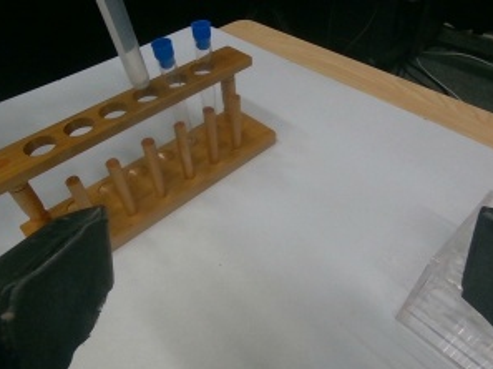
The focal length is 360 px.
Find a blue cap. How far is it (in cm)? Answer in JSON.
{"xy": [161, 45], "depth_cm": 27.7}
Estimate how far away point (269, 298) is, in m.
0.26
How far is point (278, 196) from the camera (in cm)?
33.1
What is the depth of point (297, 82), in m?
0.47
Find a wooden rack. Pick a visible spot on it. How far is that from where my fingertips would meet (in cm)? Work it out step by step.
Where the fingertips would meet: at (278, 220), depth ≈ 11.2 cm
Wooden rack: at (146, 186), depth ≈ 32.4 cm
Forward = object depth - fingertip depth = 32.4 - 11.2 = 21.2 cm
Right of the fingertips ≈ -10.1 cm
Down from the fingertips ≈ -1.7 cm
Total distance = sqrt(forward^2 + right^2 + down^2) = sqrt(21.2^2 + (-10.1)^2 + (-1.7)^2) = 23.5 cm
